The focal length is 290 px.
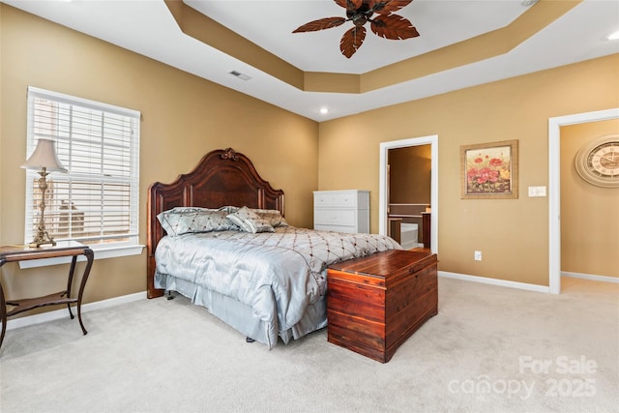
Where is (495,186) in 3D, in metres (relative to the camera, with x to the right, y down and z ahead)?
(2.53, -0.28, 3.88)

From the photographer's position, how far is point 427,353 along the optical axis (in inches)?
79.4

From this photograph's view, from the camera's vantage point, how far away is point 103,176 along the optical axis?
120 inches

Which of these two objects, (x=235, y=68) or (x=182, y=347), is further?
(x=235, y=68)

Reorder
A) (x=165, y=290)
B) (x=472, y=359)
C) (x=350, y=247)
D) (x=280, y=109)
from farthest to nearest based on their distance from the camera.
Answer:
(x=280, y=109) → (x=165, y=290) → (x=350, y=247) → (x=472, y=359)

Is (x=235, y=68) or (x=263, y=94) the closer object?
(x=235, y=68)

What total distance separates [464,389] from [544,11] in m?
3.38

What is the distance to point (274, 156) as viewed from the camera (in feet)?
16.1

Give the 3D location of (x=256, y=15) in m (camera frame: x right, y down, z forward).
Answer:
(-0.56, -2.01, 3.02)

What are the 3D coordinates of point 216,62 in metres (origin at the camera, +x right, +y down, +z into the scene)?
(-1.12, -1.72, 3.42)

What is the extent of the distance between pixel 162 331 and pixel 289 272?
1.31 meters

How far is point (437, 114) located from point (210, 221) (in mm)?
3627

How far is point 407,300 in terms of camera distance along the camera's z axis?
7.24 ft

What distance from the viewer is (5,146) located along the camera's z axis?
2.44 m

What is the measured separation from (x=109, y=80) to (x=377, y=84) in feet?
10.9

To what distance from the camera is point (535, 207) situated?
361cm

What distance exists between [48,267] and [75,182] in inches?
33.1

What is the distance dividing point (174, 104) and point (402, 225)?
5.78m

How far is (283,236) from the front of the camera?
3.06m

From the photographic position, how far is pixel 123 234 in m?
3.17

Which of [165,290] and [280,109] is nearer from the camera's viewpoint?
[165,290]

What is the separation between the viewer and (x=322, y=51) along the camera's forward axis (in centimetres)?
373

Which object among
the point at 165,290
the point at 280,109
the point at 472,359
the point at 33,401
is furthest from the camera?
the point at 280,109
